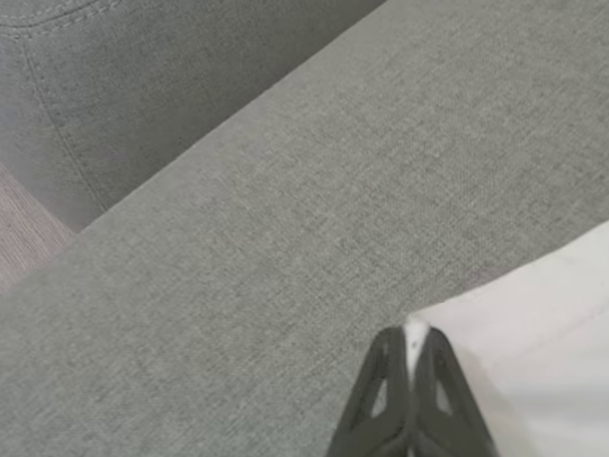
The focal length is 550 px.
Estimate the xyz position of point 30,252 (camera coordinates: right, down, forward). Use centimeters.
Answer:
(-29.7, 3.0, 66.5)

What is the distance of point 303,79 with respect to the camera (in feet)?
0.651

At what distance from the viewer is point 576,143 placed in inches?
5.65

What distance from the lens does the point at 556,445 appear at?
0.348ft

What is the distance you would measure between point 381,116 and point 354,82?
0.83 inches

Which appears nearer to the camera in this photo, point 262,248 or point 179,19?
point 262,248

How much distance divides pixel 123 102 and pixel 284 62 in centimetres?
9.6

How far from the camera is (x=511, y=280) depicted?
0.418ft

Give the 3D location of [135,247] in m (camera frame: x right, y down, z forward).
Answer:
(-0.049, 0.006, 0.174)

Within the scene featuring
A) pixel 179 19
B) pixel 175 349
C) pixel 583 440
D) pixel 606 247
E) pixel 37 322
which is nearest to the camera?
pixel 583 440

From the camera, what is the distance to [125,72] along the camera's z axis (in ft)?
1.026

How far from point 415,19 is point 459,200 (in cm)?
8.3

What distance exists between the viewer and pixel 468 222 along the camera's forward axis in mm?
140

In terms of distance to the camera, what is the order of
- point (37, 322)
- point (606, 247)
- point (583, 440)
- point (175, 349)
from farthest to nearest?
point (37, 322)
point (175, 349)
point (606, 247)
point (583, 440)

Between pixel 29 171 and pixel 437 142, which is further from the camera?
pixel 29 171

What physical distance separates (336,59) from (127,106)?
0.159m

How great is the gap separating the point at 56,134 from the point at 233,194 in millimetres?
182

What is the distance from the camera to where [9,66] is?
30.4cm

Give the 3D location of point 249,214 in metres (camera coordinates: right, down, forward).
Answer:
(-0.015, -0.004, 0.166)

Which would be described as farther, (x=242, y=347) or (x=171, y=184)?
(x=171, y=184)

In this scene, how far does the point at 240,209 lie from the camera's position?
169 millimetres

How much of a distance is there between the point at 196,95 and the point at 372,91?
0.176m

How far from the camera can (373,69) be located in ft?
0.616
